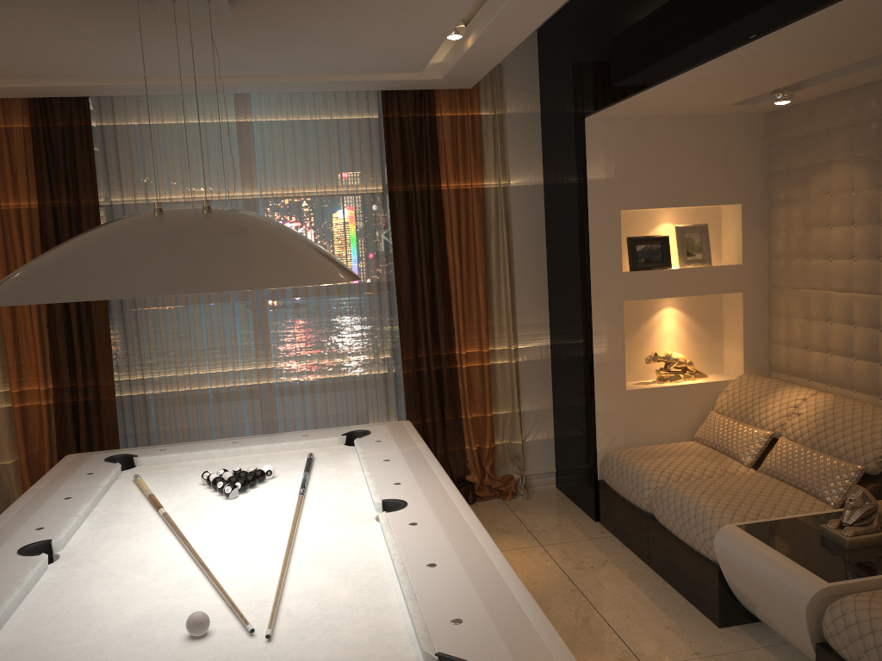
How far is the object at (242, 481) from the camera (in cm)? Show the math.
Opposite edges: (201, 477), (274, 472)
True size ≈ 29.1 cm
Apparent size = √((274 - 201)² + (477 - 472)²) = 73 px
Focal length ≈ 760 px
Distance from the camera = focal length · true size / apparent size = 760 · 29.1 / 73 = 303.0 cm
